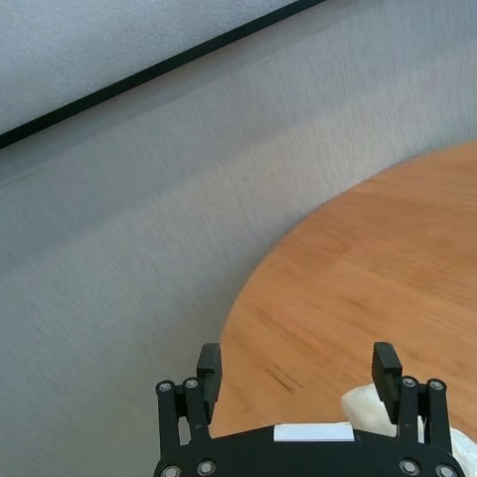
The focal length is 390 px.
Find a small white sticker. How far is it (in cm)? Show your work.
Location: (313, 433)
Endpoints: (273, 432), (353, 432)
Apparent size = 353 - 273 = 80 px
Physical size: about 2.2 cm
Depth = focal length * physical size / apparent size = 390 * 2.2 / 80 = 10.7 cm
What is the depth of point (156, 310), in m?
0.537
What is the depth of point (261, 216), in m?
0.539
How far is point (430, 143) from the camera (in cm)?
59.3
